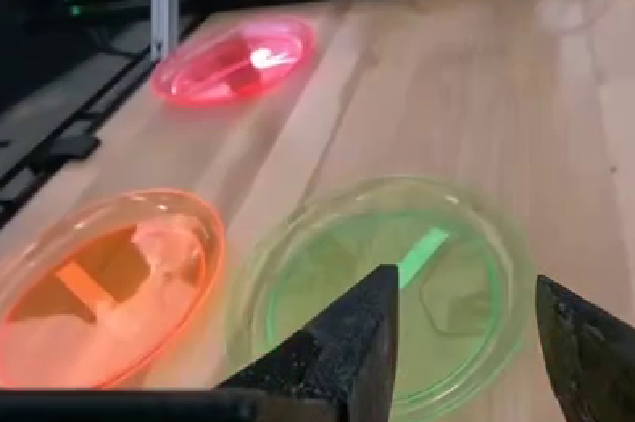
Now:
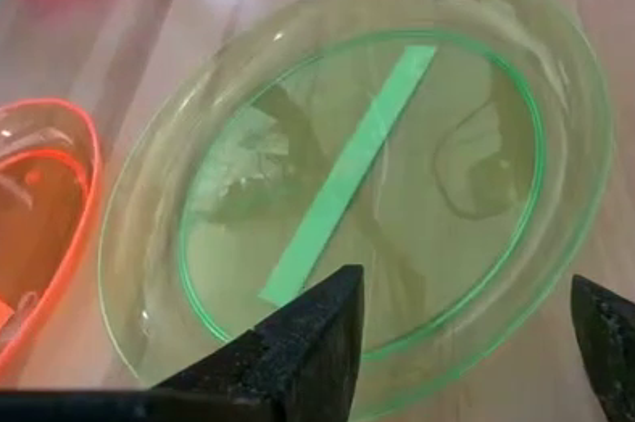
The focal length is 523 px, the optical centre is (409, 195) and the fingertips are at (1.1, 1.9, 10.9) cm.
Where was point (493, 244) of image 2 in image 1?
[459, 355]
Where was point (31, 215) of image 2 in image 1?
[162, 267]
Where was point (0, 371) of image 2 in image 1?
[133, 369]
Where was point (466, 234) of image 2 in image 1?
[441, 346]
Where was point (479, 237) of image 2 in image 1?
[450, 350]
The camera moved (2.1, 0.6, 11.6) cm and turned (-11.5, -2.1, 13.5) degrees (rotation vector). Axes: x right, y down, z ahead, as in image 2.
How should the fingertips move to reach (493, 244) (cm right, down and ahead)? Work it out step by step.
Match in image 1: (459, 355)
Lens distortion: small, but there's too little parallax to triangulate reliably
Depth ~ 13.1 cm
Right of the camera = (x - centre x) * depth / focal length = (493 - 409) * 13.1 / 523 = 2.1 cm
Down from the camera = (y - centre y) * depth / focal length = (244 - 195) * 13.1 / 523 = 1.2 cm
Offset = (right, down, depth) - fingertips = (2.1, 1.2, 13.1) - (1.1, 1.9, 10.9) = (1.0, -0.7, 2.2) cm
Between the fingers? no
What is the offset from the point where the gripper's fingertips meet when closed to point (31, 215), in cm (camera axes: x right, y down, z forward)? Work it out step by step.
Match in image 1: (162, 267)
Lens distortion: small
Without the rotation = (162, 267) rotated by (11.5, 2.1, -13.5) degrees = (200, 214)
Disparity in x = 200 - 31 = 169 px
Pixels from centre = 200 - 409 = -209 px
Depth = (focal length * move right - pixels from centre * move ahead) / disparity = (523 * 2.1 - (-209) * 11.6) / 169 = (1098.3 - (-2424.4)) / 169 = 3522.7 / 169 = 20.8 cm
Right of the camera ~ -15.2 cm
Down from the camera ~ 0.8 cm
Offset = (right, down, depth) - fingertips = (-15.2, 0.8, 20.8) - (1.1, 1.9, 10.9) = (-16.3, -1.1, 9.9) cm
Between the fingers? no
